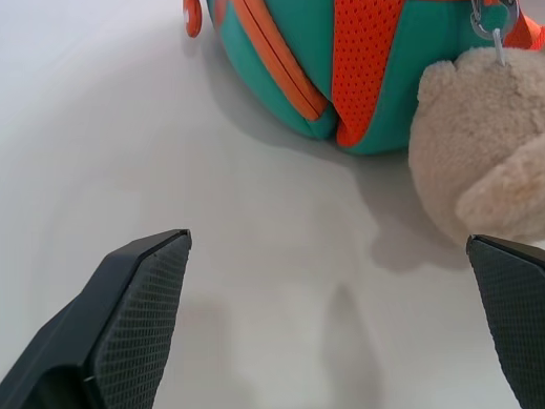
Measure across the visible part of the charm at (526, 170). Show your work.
Real span ≈ 6.1 cm
Edges: (502, 65), (543, 239)
Span in the image = √((543 - 502)² + (239 - 65)²) = 179 px
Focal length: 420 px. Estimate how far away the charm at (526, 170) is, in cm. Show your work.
Distance = focal length × real span / span in the image = 420 × 6.1 / 179 = 14.3 cm
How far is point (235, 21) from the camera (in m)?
0.194
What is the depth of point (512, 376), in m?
0.085
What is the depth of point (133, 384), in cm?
6.9
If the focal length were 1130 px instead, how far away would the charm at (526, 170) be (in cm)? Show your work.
Distance = focal length × real span / span in the image = 1130 × 6.1 / 179 = 38.5 cm
